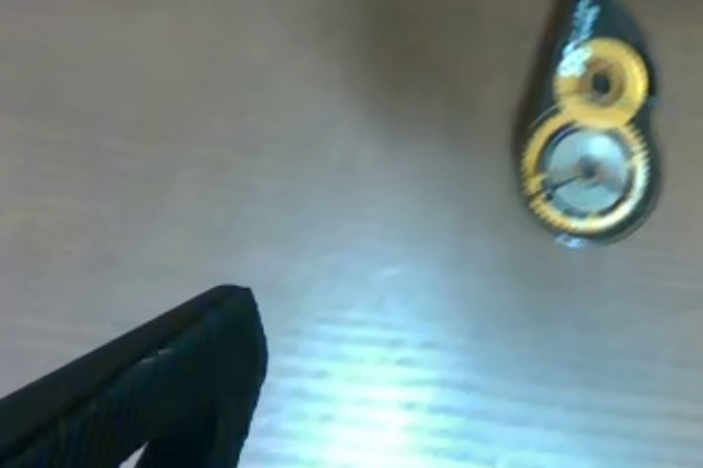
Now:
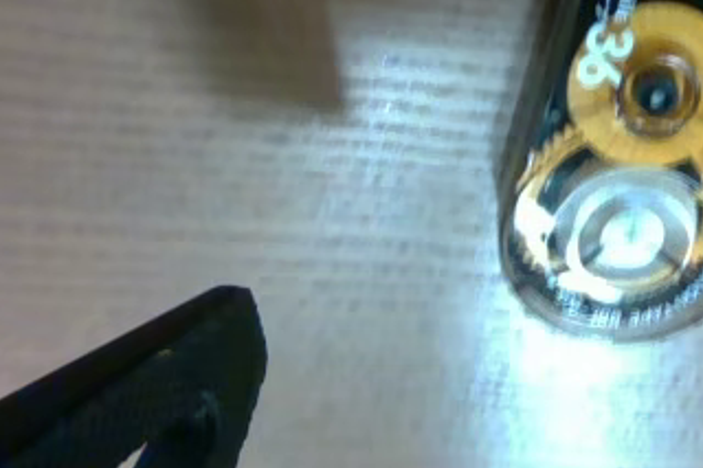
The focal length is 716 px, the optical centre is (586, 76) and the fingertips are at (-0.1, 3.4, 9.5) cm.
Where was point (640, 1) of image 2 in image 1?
[592, 34]
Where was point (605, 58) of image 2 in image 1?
[575, 62]
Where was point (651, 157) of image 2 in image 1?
[600, 120]
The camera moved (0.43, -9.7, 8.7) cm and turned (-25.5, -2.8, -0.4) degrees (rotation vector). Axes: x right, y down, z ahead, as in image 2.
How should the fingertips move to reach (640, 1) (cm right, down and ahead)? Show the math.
Match in image 1: (592, 34)
Lens distortion: small
Corrected for the turn = (592, 34) rotated by (25.5, 2.8, 0.4) degrees = (633, -319)
Shift in y = -319 − 1 = -320 px
Pixels from centre = -319 − 76 = -395 px
Depth = (focal length × move down − pixels from centre × move ahead) ÷ shift = (716 × (-9.7) − (-395) × 8.7) ÷ (-320) = (-6945.2 − (-3436.5)) ÷ (-320) = -3508.7 ÷ (-320) = 11.0 cm
Right of the camera = (x − centre x) × depth ÷ focal length = (640 − 586) × 11.0 ÷ 716 = 0.8 cm
Down from the camera = (y − centre y) × depth ÷ focal length = (1 − 76) × 11.0 ÷ 716 = -1.2 cm
Offset = (right, down, depth) − fingertips = (0.8, -1.2, 11.0) − (-0.1, 3.4, 9.5) = (0.9, -4.6, 1.5) cm
Is that point where the fingertips would close? no
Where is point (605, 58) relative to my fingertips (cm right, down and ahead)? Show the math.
Match in image 1: (575, 62)
Lens distortion: small
Corrected for the turn = (575, 62) rotated by (25.5, 2.8, 0.4) degrees = (613, -283)
Shift in y = -283 − 58 = -341 px
Pixels from centre = -283 − 76 = -359 px
Depth = (focal length × move down − pixels from centre × move ahead) ÷ shift = (716 × (-9.7) − (-359) × 8.7) ÷ (-341) = (-6945.2 − (-3123.3)) ÷ (-341) = -3821.9 ÷ (-341) = 11.2 cm
Right of the camera = (x − centre x) × depth ÷ focal length = (605 − 586) × 11.2 ÷ 716 = 0.3 cm
Down from the camera = (y − centre y) × depth ÷ focal length = (58 − 76) × 11.2 ÷ 716 = -0.3 cm
Offset = (right, down, depth) − fingertips = (0.3, -0.3, 11.2) − (-0.1, 3.4, 9.5) = (0.4, -3.7, 1.7) cm
Is that point where the fingertips would close? no
